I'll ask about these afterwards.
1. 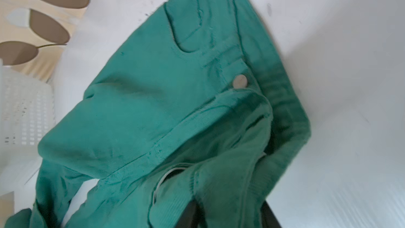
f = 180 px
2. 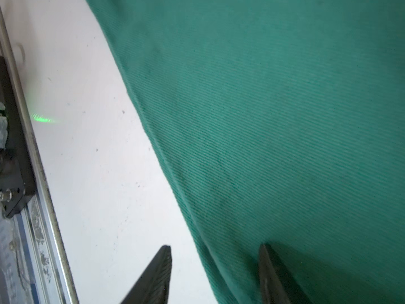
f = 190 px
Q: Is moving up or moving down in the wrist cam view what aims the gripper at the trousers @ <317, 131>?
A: Up.
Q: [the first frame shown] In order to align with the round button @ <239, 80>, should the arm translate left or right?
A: Right.
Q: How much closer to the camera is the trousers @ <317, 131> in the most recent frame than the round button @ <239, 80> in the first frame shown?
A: 10.6 cm.
